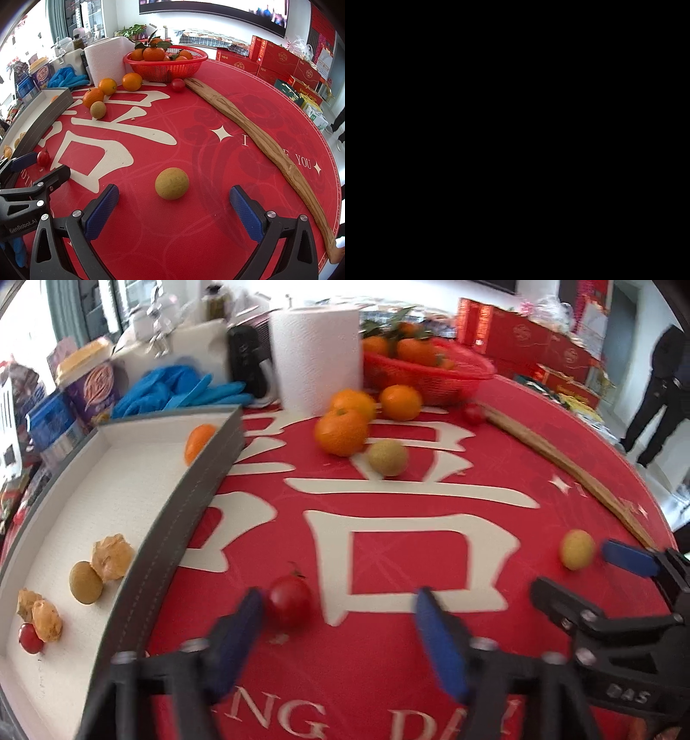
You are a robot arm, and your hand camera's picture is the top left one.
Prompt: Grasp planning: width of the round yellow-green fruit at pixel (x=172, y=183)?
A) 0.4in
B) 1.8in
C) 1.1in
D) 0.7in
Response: C) 1.1in

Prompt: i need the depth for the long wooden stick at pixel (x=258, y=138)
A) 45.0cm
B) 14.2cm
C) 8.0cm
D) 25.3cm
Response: B) 14.2cm

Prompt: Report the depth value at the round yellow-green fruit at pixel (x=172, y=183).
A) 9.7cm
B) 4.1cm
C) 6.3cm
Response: A) 9.7cm

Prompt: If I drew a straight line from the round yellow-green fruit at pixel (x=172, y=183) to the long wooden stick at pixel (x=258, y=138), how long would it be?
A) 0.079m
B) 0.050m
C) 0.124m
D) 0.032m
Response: C) 0.124m

